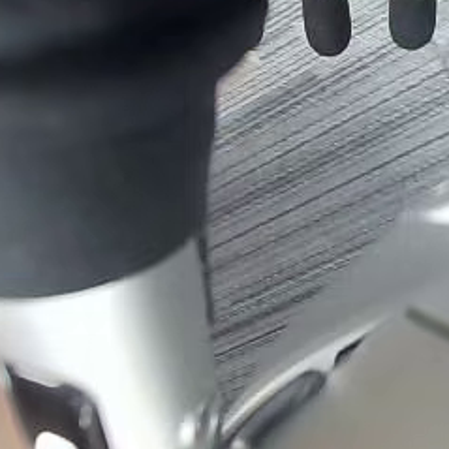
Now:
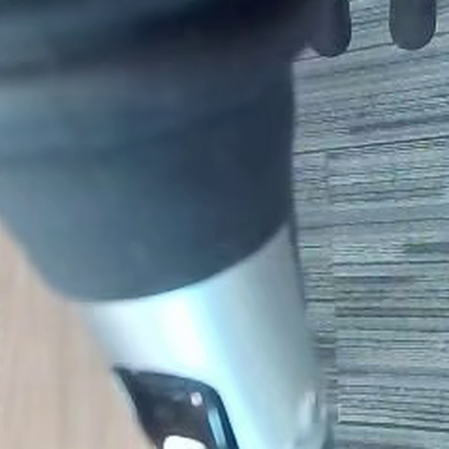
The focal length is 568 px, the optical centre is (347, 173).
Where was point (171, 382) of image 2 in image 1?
on the gripper
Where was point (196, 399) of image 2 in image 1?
on the gripper
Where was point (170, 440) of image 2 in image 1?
on the gripper
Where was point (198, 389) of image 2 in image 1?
on the gripper
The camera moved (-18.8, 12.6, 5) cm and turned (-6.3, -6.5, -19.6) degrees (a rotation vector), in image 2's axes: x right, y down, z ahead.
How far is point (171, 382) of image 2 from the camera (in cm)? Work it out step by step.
Match in image 1: it moves with the camera, so can't triangulate
Estimated depth ≈ 7.2 cm
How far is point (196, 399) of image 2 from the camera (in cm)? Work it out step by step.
Match in image 1: it moves with the camera, so can't triangulate
Estimated depth ≈ 7.3 cm
